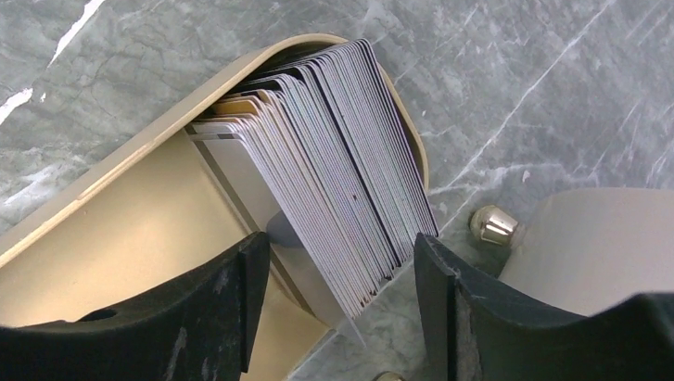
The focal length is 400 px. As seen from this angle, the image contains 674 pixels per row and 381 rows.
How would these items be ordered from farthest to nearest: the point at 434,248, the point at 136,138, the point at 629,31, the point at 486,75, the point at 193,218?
the point at 629,31 → the point at 486,75 → the point at 193,218 → the point at 136,138 → the point at 434,248

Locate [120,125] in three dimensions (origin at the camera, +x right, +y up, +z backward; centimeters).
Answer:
(-8.0, 2.4, -15.3)

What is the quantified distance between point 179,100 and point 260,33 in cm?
4.5

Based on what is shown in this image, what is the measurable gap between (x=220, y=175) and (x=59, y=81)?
61mm

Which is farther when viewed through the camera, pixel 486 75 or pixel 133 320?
pixel 486 75

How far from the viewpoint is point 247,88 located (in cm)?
13.4

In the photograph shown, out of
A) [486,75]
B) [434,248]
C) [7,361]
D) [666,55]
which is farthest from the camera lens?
[666,55]

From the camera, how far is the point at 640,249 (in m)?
0.168

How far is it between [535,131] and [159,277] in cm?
26.4

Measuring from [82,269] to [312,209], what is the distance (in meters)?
0.089

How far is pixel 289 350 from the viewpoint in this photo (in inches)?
7.06

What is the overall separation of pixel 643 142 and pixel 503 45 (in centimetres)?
24.9

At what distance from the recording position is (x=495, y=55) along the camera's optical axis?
254 millimetres

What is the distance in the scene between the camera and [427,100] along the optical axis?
230 millimetres

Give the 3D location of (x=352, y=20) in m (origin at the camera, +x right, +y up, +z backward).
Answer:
(0.008, 0.083, -0.196)

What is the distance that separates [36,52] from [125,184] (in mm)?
51

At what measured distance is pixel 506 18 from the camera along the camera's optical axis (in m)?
0.253

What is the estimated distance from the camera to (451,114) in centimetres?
24.2

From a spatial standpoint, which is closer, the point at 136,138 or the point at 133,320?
the point at 133,320

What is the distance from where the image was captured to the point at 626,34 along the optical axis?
33.6 cm

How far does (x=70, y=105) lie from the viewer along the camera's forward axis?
0.144 meters

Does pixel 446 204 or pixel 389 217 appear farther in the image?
pixel 446 204

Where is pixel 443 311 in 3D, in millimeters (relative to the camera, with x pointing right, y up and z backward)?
(26, -29, -95)
